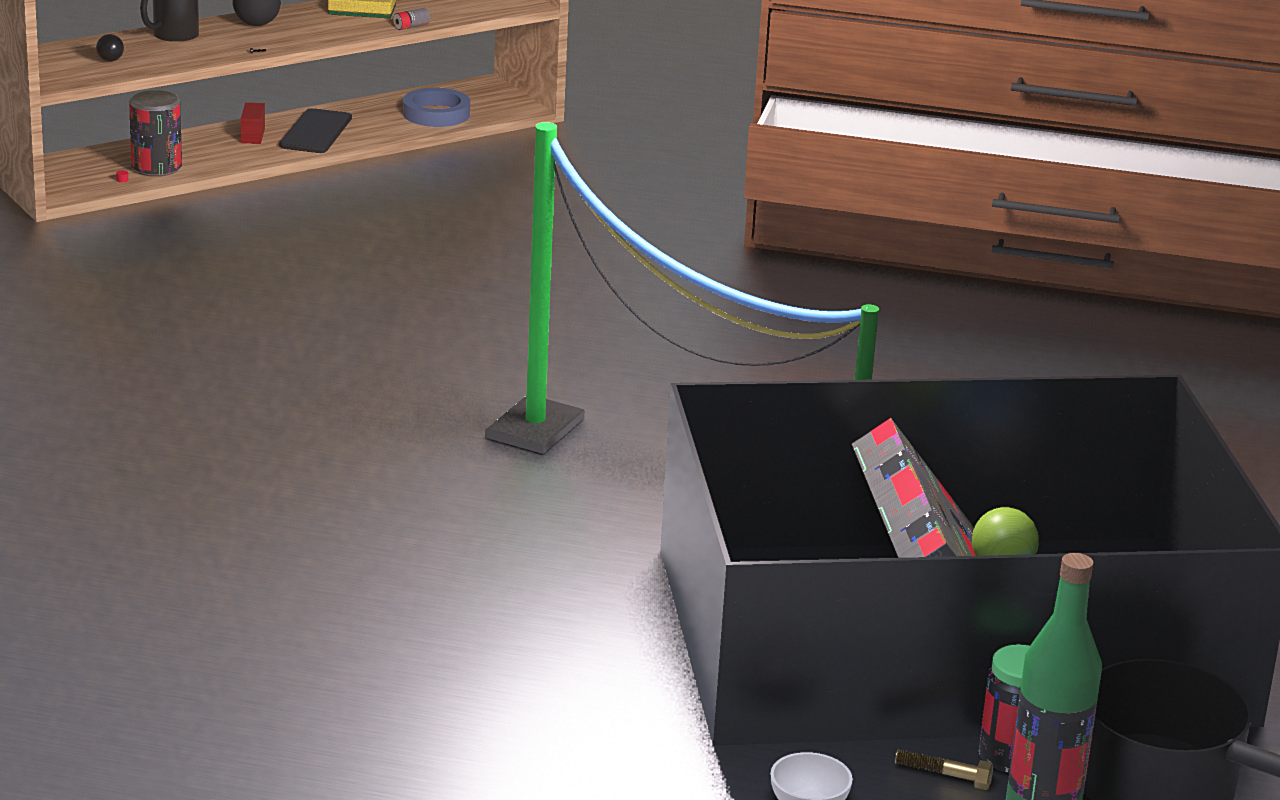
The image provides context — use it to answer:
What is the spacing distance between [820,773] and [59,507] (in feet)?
3.290

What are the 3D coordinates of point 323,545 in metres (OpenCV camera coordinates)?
(-0.367, 0.169, 3.255)

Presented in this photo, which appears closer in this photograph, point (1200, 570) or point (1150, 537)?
point (1200, 570)

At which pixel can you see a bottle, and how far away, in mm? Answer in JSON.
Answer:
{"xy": [1058, 697], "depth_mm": 2742}

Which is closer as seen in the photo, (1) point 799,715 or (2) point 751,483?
(1) point 799,715

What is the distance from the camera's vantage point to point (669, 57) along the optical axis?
472.9 centimetres

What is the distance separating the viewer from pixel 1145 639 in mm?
2942

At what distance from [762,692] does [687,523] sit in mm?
248

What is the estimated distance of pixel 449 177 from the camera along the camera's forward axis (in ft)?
13.875

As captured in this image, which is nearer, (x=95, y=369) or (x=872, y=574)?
(x=872, y=574)

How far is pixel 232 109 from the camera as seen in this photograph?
4427mm

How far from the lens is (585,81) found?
15.127 ft

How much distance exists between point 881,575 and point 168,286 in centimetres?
137.0

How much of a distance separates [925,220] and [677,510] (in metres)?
0.855

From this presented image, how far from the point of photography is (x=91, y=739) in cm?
288.7

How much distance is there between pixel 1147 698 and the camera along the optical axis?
2965mm

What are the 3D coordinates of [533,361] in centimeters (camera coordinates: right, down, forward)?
(-13.2, -4.8, 347.7)

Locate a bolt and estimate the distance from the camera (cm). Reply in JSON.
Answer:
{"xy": [949, 767], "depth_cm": 288.9}

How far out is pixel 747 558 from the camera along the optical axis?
128.75 inches
